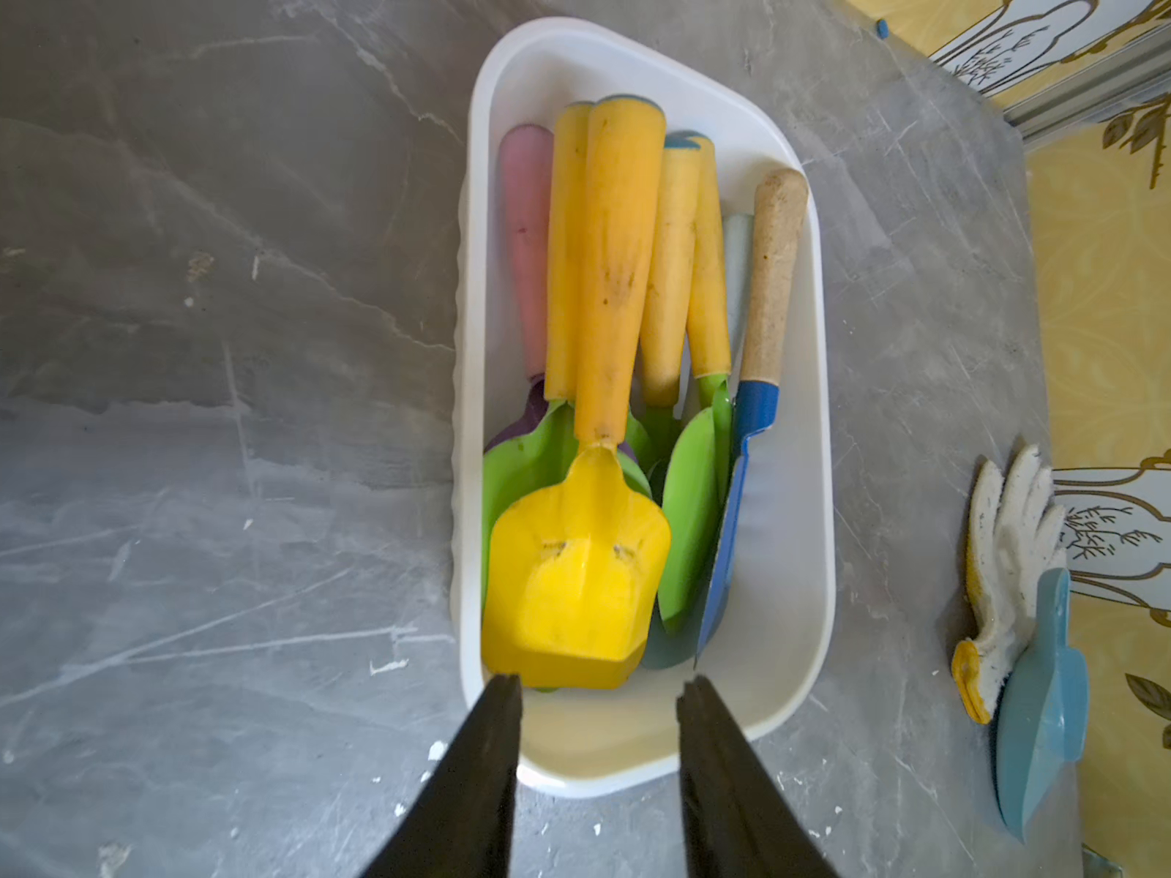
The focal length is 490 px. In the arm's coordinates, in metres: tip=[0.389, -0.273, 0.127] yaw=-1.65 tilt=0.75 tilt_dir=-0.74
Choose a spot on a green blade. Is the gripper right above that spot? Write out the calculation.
Green blade: at (694, 518)
Going straight down, the gripper lands at: (442, 588)
Offset right in the picture ≈ 0.090 m
Offset up in the picture ≈ 0.025 m
Picture right, in the arm's axes = (cos(yaw), sin(yaw)) = (cos(-1.65), sin(-1.65)) = (-0.079, -0.997)
Picture up, in the arm's axes = (-sin(yaw), cos(yaw)) = (0.997, -0.079)
Move = offset right × picture right + offset up × picture up = 0.090 × (-0.079, -0.997) + 0.025 × (0.997, -0.079) = (0.018, -0.092) m
New position = tip + move = (0.389, -0.273) + (0.018, -0.092) = (0.407, -0.365) m
Distance to move = √(0.018² + (-0.092)²) = 0.094 m
Lined up (within 0.02 m)? 0.094 ≥ 0.02, so no
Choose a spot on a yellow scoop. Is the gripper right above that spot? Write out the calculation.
Yellow scoop: at (577, 576)
Going straight down, the gripper lands at: (442, 588)
Offset right in the picture ≈ 0.032 m
Offset up in the picture ≈ 0.010 m
Picture right, in the arm's axes = (cos(yaw), sin(yaw)) = (cos(-1.65), sin(-1.65)) = (-0.079, -0.997)
Picture up, in the arm's axes = (-sin(yaw), cos(yaw)) = (0.997, -0.079)
Move = offset right × picture right + offset up × picture up = 0.032 × (-0.079, -0.997) + 0.010 × (0.997, -0.079) = (0.007, -0.033) m
New position = tip + move = (0.389, -0.273) + (0.007, -0.033) = (0.396, -0.306) m
Distance to move = √(0.007² + (-0.033)²) = 0.034 m
Lined up (within 0.02 m)? 0.034 ≥ 0.02, so no
